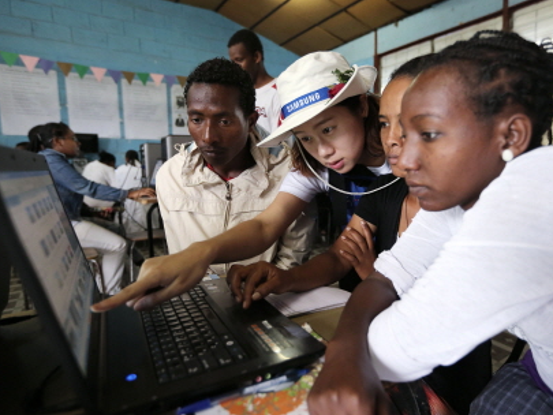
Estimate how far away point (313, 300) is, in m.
0.825
